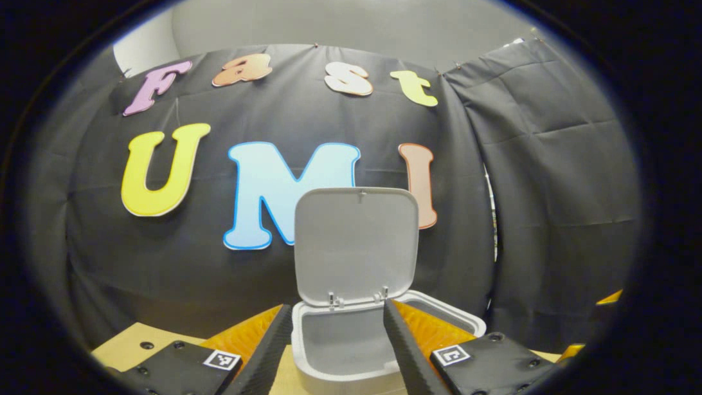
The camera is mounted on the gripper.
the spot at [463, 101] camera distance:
109.4 centimetres
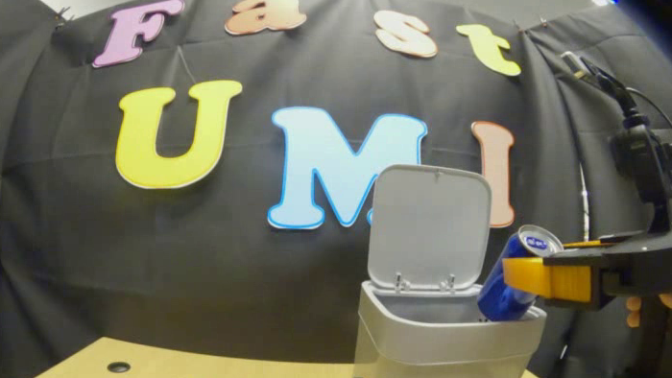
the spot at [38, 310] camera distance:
57.6 centimetres
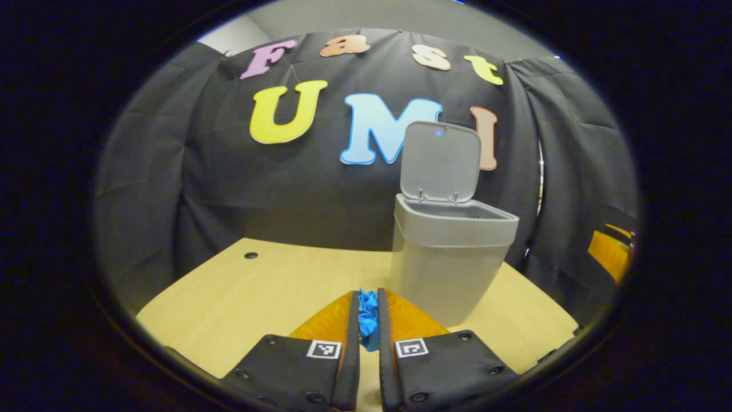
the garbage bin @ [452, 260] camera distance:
26.5 centimetres
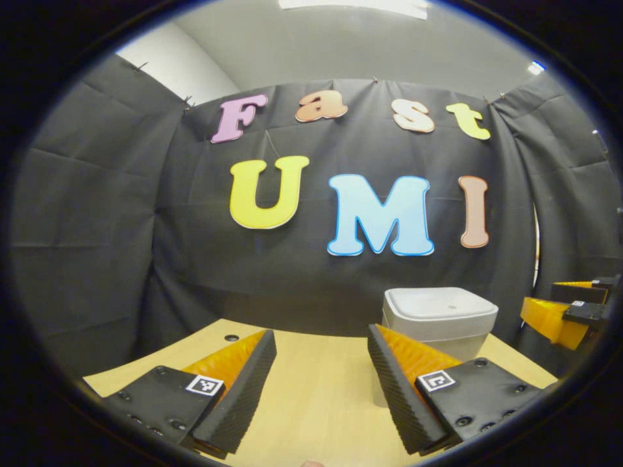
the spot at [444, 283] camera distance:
71.8 centimetres
